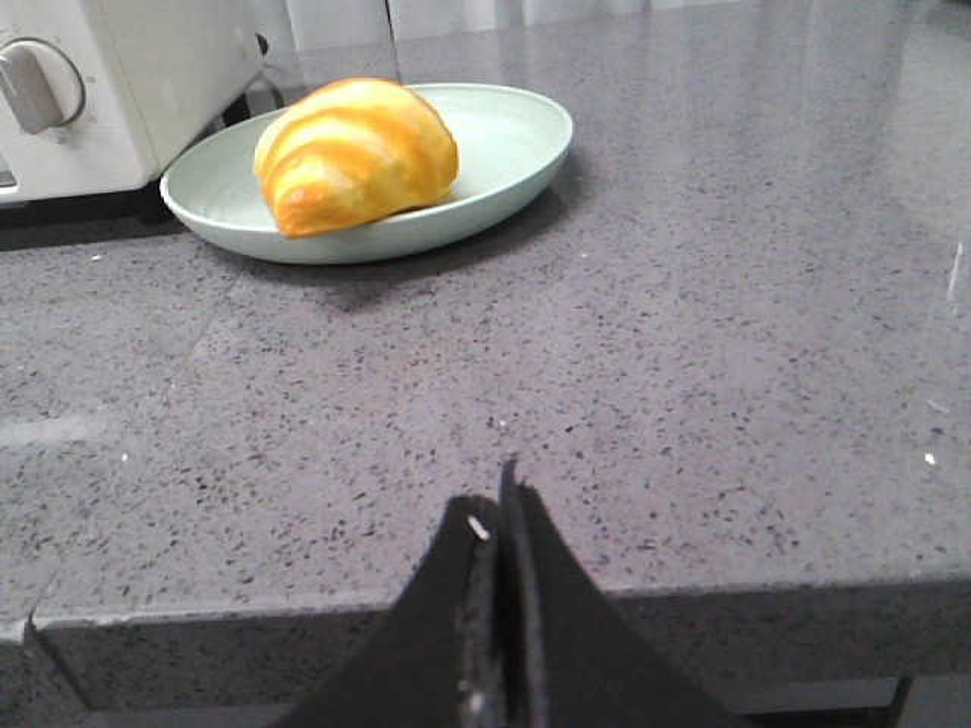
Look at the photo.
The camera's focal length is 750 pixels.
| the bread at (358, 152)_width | 7.6 cm |
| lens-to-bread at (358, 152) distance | 27.1 cm |
